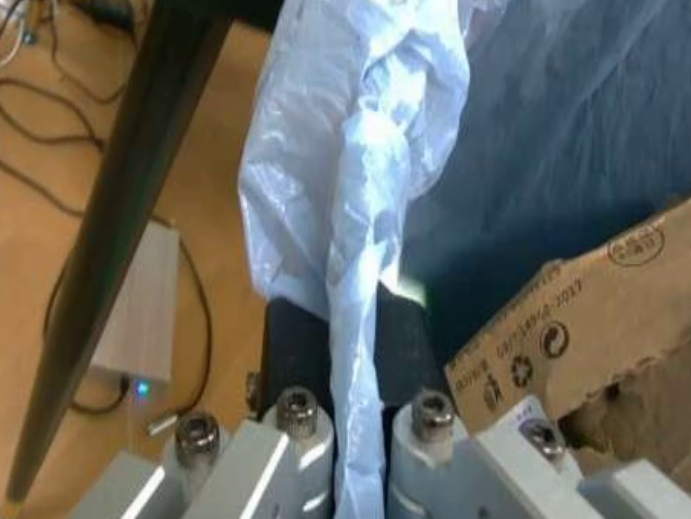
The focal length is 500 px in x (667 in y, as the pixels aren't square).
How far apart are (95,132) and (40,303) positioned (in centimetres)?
33.5

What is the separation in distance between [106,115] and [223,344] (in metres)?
0.470

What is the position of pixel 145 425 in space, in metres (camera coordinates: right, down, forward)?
(-0.354, 0.220, 0.835)

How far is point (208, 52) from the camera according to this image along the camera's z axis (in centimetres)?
29.5

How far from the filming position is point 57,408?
0.482m

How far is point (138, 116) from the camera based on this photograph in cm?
31.8

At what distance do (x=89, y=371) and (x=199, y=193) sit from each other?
41.8 cm

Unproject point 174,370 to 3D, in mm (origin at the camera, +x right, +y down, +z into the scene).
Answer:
(-326, 158, 907)

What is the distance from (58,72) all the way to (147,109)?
89.8cm

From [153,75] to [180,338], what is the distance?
2.307ft

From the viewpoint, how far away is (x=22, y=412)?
726 millimetres

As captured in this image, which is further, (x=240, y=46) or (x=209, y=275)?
(x=240, y=46)

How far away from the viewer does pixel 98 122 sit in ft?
3.394

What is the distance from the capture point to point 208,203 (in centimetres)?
111.9

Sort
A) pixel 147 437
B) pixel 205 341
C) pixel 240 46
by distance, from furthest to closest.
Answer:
pixel 240 46 > pixel 205 341 > pixel 147 437

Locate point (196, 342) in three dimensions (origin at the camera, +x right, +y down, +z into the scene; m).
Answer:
(-0.299, 0.125, 0.958)

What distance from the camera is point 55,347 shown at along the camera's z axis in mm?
433

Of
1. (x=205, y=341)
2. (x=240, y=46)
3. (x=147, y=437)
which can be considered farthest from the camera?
(x=240, y=46)

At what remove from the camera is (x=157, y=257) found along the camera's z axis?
3.058ft

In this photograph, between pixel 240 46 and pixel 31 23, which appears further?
pixel 240 46

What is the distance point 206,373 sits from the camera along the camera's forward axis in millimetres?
944

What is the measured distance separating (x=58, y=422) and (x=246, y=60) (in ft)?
3.522
